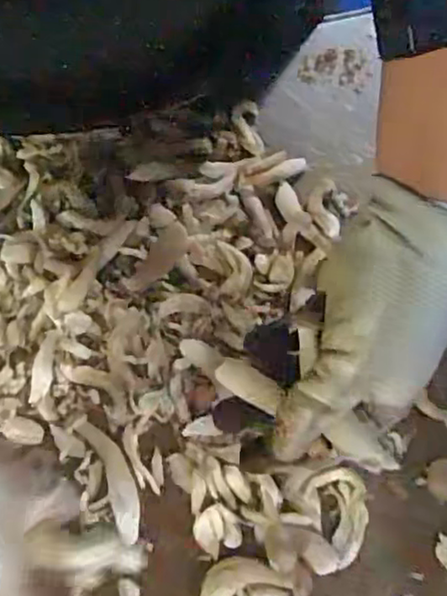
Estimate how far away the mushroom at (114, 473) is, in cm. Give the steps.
Edges: (85, 421), (136, 542)
Real size: about 8.2 cm
Apparent size = sqrt((136 - 85)^2 + (542 - 421)^2) = 131 px
Focal length: about 660 px
Distance = focal length * real size / apparent size = 660 * 8.2 / 131 = 41.3 cm
